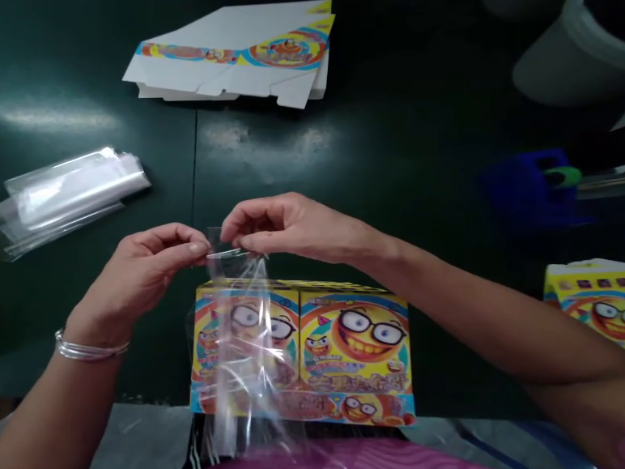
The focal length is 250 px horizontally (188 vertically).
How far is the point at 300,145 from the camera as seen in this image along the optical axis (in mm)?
461

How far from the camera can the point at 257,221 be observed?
0.23m

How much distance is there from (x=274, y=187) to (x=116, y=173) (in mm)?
276

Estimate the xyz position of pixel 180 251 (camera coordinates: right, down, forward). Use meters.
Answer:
(-0.098, 0.018, 0.175)

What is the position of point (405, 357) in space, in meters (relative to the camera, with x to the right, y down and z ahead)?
(0.081, 0.152, 0.279)

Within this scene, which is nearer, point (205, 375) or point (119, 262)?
point (119, 262)

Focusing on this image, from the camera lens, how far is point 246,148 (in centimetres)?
43.4

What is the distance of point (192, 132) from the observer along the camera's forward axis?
1.373 feet

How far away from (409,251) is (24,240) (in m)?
0.55

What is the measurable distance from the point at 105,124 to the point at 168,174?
0.19 metres

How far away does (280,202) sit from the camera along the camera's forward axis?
200 millimetres

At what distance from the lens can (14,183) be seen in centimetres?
30.4

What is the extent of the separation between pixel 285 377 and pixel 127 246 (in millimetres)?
215

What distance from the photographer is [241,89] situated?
42.6 cm

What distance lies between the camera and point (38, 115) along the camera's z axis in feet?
1.16

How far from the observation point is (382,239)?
207 millimetres

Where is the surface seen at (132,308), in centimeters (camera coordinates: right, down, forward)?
(-13.2, 7.5, 16.2)

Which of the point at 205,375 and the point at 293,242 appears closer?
the point at 293,242

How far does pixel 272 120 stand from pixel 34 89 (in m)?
0.49

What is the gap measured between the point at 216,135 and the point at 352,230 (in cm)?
37.9
